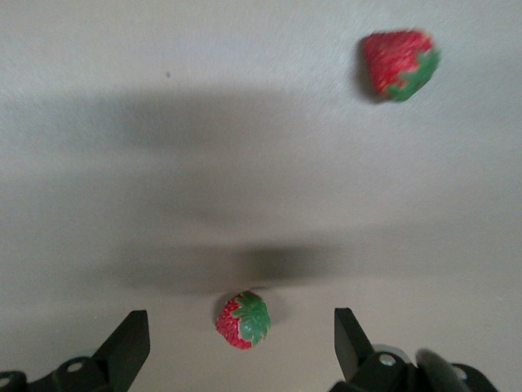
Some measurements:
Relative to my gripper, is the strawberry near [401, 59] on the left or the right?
Should be right.

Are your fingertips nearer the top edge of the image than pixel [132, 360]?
Yes.

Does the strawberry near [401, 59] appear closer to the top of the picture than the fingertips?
Yes.

